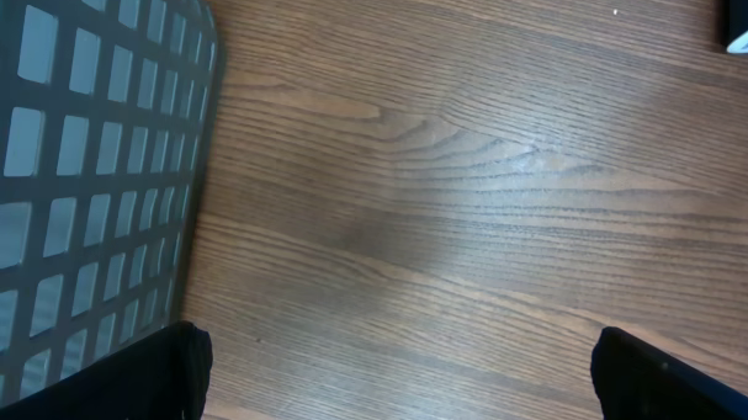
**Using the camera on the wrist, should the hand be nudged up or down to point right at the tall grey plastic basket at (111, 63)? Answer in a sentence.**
For the fingers to point right at the tall grey plastic basket, the wrist-cam view says move up.

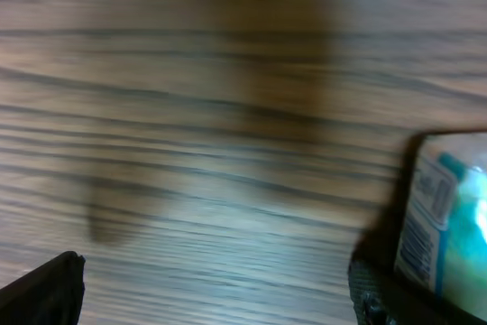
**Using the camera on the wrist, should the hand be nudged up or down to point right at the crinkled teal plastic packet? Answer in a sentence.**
For the fingers to point right at the crinkled teal plastic packet, the wrist-cam view says move up.

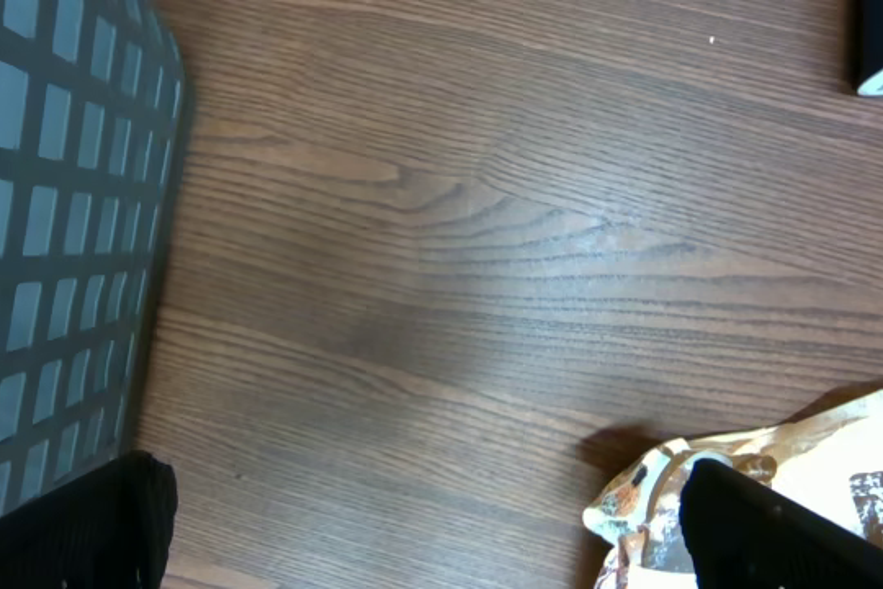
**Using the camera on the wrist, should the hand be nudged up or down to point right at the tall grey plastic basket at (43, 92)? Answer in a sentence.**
For the fingers to point right at the tall grey plastic basket, the wrist-cam view says move up.

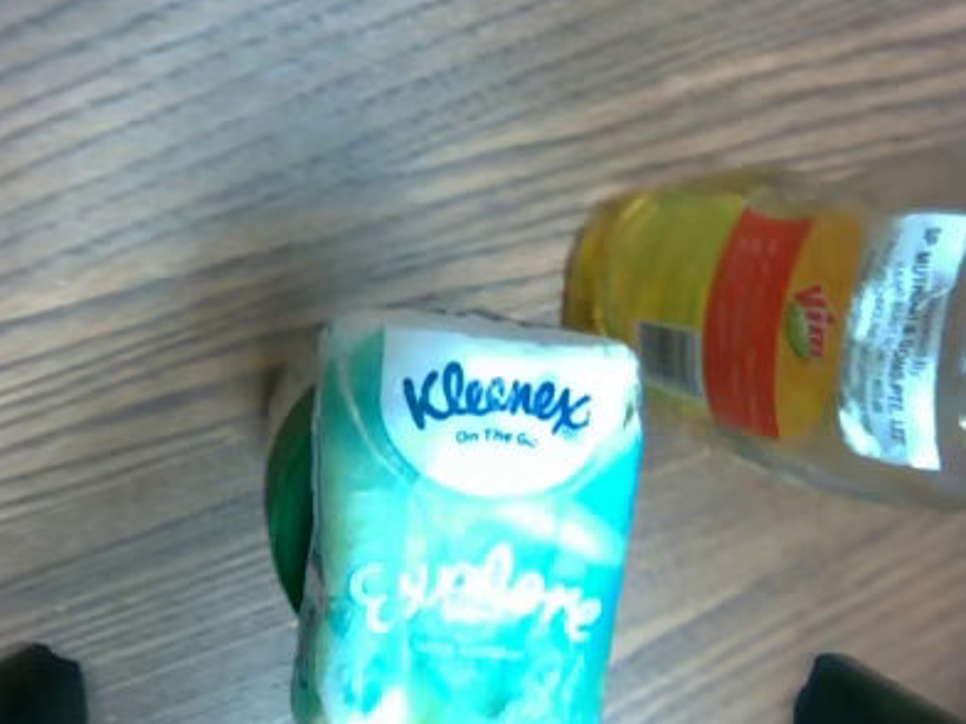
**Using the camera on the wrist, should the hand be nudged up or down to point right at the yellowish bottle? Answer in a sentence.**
For the fingers to point right at the yellowish bottle, the wrist-cam view says move up.

